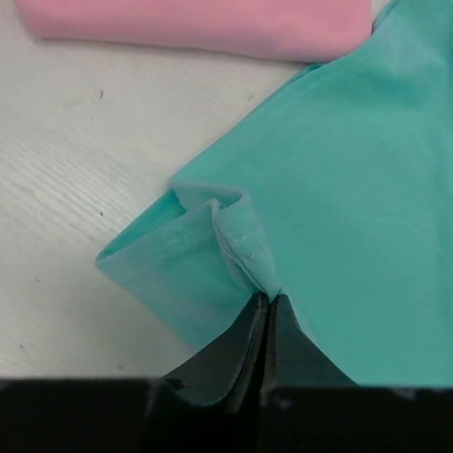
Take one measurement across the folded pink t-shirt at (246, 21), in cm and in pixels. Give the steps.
True size ~ 20.4 cm
Opposite edges: (23, 21), (371, 21)
Size in pixels = 371 - 23 = 348 px
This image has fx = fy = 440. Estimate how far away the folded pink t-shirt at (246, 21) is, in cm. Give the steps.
Depth = focal length * true size / size in pixels = 440 * 20.4 / 348 = 25.8 cm
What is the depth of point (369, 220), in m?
0.313
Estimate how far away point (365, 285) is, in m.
0.310
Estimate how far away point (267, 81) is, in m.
0.287
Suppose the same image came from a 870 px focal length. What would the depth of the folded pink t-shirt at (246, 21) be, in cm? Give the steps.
Depth = focal length * true size / size in pixels = 870 * 20.4 / 348 = 51.0 cm
